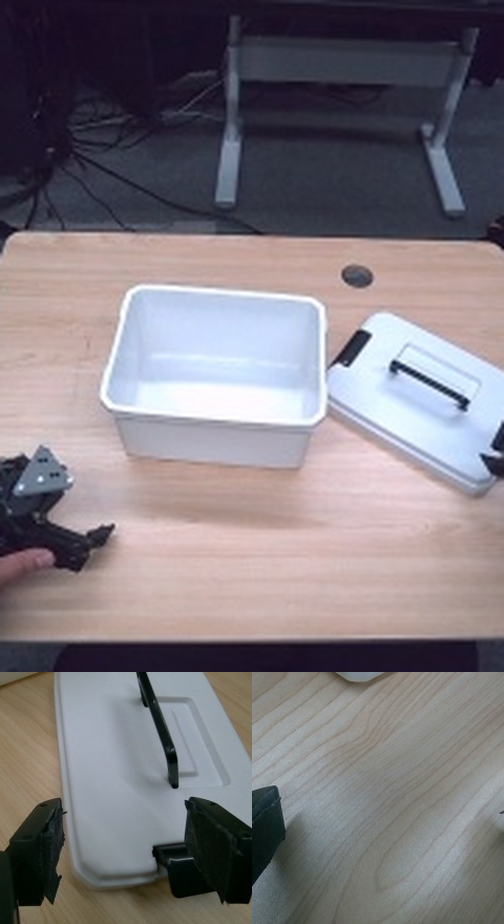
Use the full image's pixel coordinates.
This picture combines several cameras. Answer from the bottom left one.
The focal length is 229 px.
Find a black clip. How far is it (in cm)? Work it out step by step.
Position in the image: (169, 855)
Edge pixels: (170, 845), (194, 895)
Span in the image = √((194 − 170)² + (895 − 845)²) = 55 px
True span ≈ 3.4 cm
Distance from the camera = focal length × true span ÷ span in the image = 229 × 3.4 ÷ 55 = 14.2 cm
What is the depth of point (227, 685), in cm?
31.4
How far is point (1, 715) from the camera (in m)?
0.230
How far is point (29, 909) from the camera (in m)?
0.157
